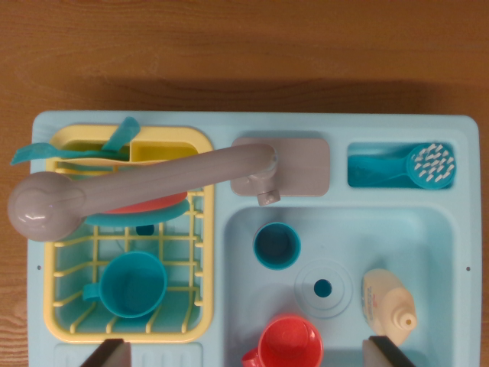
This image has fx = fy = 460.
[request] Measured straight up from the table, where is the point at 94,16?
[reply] 0.000m
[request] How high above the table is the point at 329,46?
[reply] 0.000m
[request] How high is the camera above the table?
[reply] 0.500m
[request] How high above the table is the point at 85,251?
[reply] 0.047m
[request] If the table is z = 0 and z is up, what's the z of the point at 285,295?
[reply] 0.030m
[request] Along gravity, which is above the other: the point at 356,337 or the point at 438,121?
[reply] The point at 438,121
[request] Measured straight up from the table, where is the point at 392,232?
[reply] 0.032m
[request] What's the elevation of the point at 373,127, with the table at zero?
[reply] 0.100m
